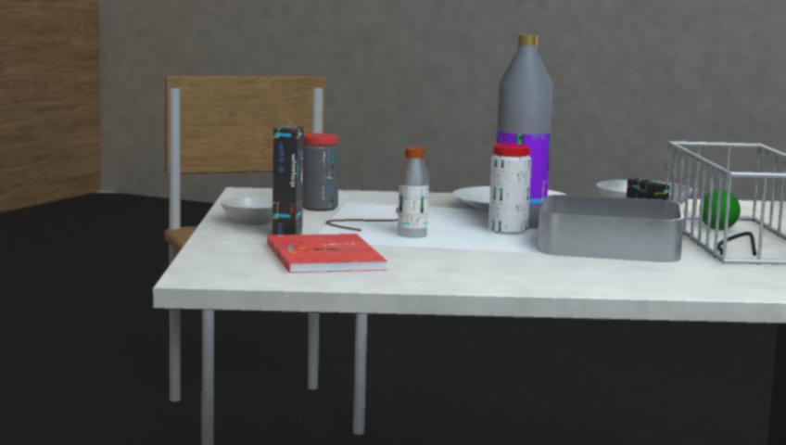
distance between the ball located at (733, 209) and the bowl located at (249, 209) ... 0.8 metres.
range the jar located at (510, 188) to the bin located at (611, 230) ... 0.2 metres.
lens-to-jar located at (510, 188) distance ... 2.1 metres.
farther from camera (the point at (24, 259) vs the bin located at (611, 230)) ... The point at (24, 259).
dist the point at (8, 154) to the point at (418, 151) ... 4.5 metres.
